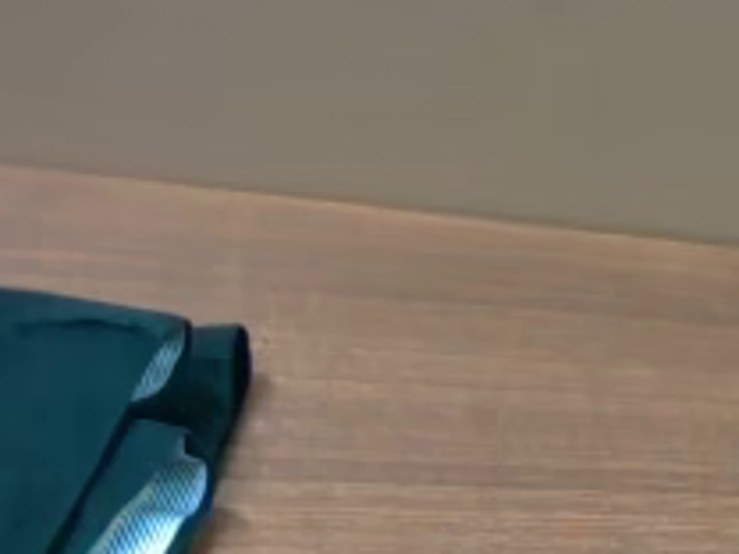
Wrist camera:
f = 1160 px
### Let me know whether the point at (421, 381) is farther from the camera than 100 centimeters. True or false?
False

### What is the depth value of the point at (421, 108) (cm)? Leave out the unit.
59.6

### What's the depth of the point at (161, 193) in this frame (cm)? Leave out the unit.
61.8

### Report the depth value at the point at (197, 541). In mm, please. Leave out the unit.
381

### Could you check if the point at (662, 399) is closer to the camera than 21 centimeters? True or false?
False

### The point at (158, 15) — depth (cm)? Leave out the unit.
59.3

